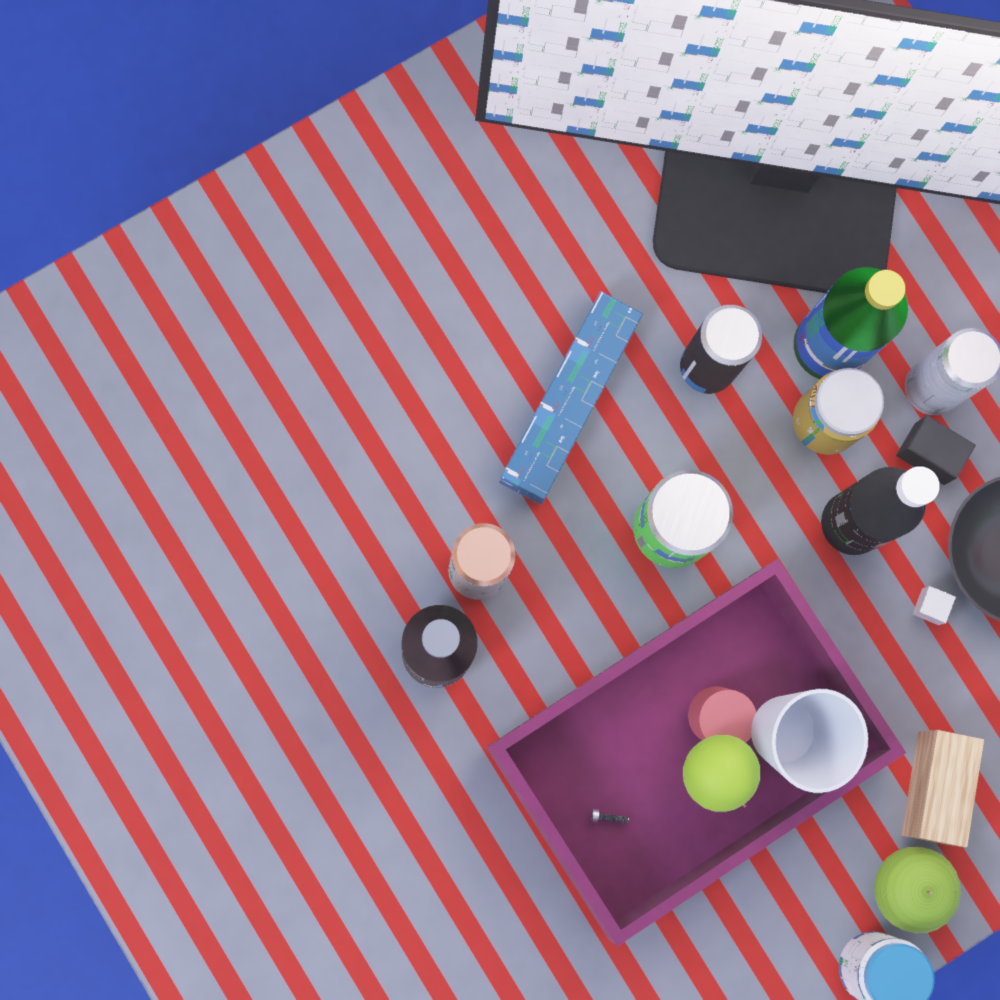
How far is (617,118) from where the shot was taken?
1.642m

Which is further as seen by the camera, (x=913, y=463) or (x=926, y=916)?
(x=913, y=463)

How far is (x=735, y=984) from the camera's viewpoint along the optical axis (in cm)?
169.4

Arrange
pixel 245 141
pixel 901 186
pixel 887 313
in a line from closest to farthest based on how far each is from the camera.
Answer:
pixel 887 313 → pixel 901 186 → pixel 245 141

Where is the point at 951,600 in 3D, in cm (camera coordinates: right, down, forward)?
(40.7, 9.1, 172.7)

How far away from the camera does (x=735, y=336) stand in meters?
1.639

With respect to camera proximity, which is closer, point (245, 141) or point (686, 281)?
point (686, 281)

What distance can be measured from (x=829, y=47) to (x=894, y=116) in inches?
5.50

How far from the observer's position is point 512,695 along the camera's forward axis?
1.721 meters

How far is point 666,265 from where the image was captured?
1.780 meters

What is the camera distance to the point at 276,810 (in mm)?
1696

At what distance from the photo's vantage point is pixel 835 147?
1633 millimetres

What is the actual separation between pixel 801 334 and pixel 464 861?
563 millimetres

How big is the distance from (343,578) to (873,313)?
1.714ft

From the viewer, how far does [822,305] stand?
5.441 feet

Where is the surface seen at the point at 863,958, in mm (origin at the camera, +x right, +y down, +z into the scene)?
(308, 388, 1623)

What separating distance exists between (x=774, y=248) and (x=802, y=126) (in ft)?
0.658
